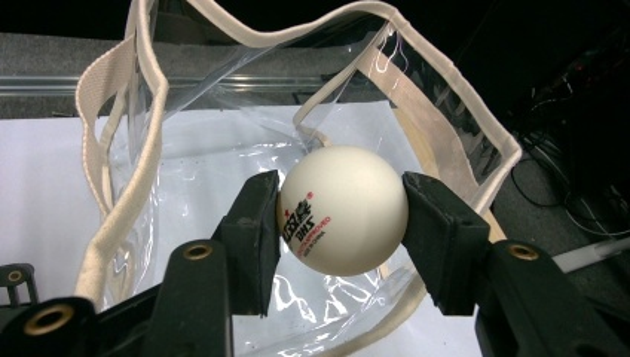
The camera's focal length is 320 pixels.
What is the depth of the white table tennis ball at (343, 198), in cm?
9.2
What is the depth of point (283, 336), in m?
0.28
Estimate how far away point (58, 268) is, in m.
0.26
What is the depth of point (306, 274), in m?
0.32
